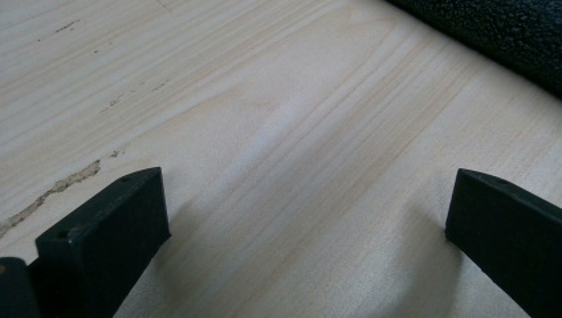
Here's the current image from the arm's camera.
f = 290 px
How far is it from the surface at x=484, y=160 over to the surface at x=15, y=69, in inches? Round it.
Approximately 8 inches
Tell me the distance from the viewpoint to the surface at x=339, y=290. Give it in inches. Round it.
Approximately 4 inches
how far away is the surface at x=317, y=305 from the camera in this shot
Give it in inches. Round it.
Approximately 3 inches
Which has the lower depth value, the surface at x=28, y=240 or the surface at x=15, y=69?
The surface at x=28, y=240
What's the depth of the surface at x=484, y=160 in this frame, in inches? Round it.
Approximately 4 inches
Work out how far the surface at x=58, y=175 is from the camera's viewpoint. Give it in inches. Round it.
Approximately 4 inches
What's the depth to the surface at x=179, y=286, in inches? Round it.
Approximately 4 inches
